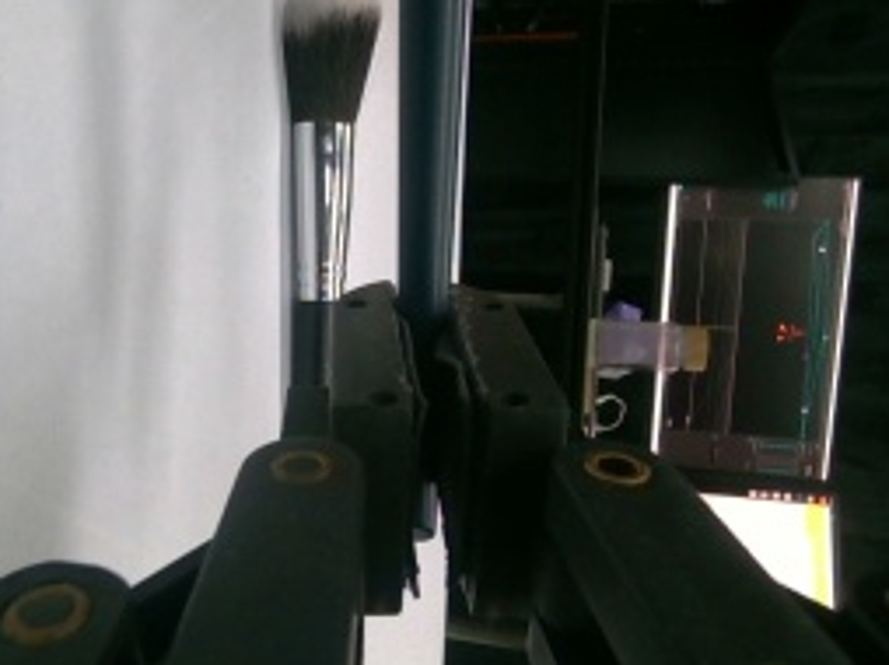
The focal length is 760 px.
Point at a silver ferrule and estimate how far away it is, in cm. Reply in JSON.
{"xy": [316, 138], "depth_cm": 19.1}
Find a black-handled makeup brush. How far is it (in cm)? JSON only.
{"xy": [334, 15], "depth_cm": 18.5}
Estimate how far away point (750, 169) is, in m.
1.608
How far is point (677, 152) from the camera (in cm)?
163.4
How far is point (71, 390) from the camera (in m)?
0.122
